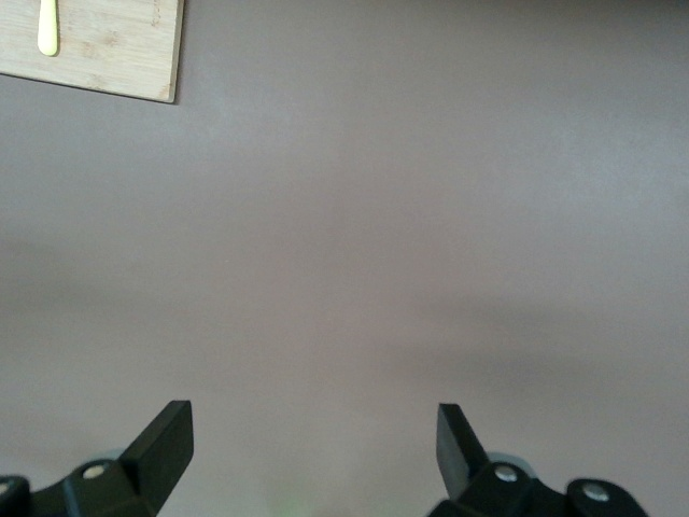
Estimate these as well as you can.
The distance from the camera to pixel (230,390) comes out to 638 millimeters.
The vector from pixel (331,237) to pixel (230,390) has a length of 283 millimeters.
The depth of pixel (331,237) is 590 millimeters.
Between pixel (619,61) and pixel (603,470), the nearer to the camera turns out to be pixel (619,61).
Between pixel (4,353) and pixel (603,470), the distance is 946 millimeters.
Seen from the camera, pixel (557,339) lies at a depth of 610 millimeters.
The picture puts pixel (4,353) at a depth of 634 millimeters.
